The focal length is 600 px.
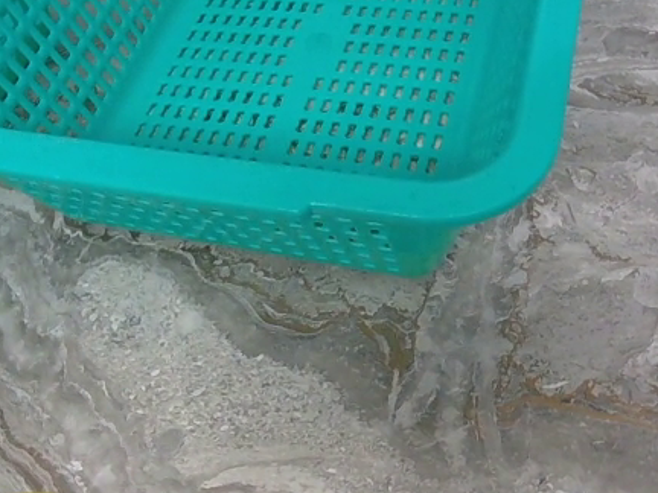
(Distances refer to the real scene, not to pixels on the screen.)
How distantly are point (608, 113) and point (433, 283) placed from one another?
129mm

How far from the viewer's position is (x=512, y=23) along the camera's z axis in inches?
10.00

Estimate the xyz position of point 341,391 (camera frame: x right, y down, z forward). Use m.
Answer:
(0.005, 0.060, 0.241)

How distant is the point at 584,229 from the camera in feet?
0.863

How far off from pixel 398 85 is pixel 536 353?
0.162m

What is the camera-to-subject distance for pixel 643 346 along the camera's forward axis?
0.230 meters

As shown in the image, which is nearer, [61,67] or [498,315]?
[498,315]

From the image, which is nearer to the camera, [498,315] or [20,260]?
[498,315]

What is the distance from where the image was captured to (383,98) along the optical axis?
31.9cm

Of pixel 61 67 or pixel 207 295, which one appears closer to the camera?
pixel 207 295

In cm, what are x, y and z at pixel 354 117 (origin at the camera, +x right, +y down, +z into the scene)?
(1.3, -6.6, 31.5)

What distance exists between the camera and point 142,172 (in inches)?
7.02

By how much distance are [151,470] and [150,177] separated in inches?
5.00

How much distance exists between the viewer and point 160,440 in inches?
9.55

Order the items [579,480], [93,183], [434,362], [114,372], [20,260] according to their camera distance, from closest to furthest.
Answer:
[93,183], [579,480], [434,362], [114,372], [20,260]

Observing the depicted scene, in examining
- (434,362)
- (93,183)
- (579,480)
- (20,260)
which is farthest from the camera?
(20,260)

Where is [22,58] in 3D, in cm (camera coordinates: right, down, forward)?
(-14.4, -8.8, 29.1)

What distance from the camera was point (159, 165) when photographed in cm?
17.8

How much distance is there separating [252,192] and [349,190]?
0.027 metres

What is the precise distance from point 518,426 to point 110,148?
0.573 feet

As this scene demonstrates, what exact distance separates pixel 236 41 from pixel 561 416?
27.3 cm

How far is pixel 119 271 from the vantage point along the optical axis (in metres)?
0.292

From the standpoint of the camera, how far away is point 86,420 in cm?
25.3
